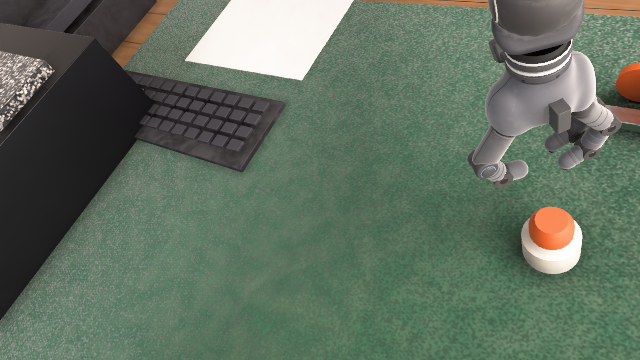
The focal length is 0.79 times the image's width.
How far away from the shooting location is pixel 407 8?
3.668 feet

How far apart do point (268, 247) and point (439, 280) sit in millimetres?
307

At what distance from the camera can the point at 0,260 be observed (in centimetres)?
100.5

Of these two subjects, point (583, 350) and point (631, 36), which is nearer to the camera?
point (583, 350)

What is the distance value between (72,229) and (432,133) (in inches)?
31.24

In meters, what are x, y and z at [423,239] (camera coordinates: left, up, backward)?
(-0.164, -0.094, -0.803)

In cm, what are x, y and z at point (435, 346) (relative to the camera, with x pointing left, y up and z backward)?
(-16.2, -23.3, -70.8)

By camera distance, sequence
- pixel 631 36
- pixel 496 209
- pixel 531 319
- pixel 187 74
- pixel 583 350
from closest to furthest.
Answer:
pixel 583 350
pixel 531 319
pixel 496 209
pixel 631 36
pixel 187 74

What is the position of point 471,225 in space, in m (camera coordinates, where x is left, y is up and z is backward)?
(-0.236, -0.071, -0.788)

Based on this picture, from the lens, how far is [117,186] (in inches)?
44.65

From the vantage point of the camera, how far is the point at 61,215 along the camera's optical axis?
3.573ft

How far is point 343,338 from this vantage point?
0.761m

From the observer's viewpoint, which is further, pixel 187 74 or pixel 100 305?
pixel 187 74

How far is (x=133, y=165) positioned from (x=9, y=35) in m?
0.447

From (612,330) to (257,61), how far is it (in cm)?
89.5

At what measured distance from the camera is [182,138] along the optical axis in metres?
1.127

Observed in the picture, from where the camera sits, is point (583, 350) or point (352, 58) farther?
point (352, 58)

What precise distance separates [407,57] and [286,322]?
1.897 feet

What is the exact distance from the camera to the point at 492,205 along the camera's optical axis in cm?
79.4

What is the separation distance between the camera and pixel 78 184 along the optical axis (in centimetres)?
110.4

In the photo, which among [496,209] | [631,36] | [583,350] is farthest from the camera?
[631,36]

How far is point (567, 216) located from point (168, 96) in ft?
3.000

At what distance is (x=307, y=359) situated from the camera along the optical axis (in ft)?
2.503
